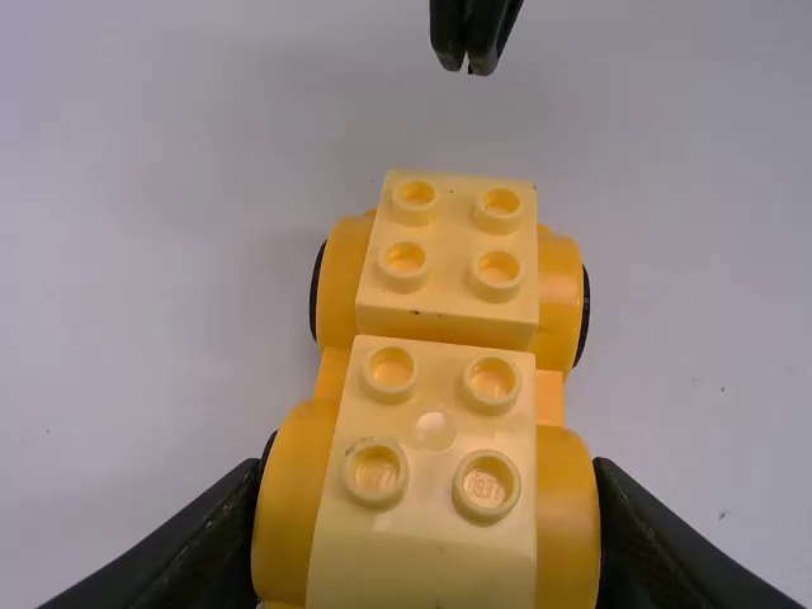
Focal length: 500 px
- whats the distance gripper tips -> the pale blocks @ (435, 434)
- ~2.5 centimeters.
